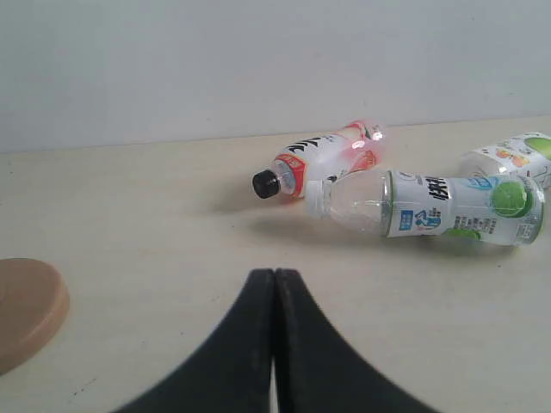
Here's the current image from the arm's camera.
- Work out how far the gripper fingertips are from the black cap. (Unit: centimeters)
- 35.7cm
- Need the vertical delta between the gripper's pointing axis and the round tan wooden disc in end-effector coordinates. (Unit: centimeters)
- 14.5cm down
- Estimate the left/right move needed to align the gripper with the round tan wooden disc. (Unit: centimeters)
- 20.4cm to the left
- What depth does the camera see the round tan wooden disc at? (Unit: centimeters)
- 34.9cm
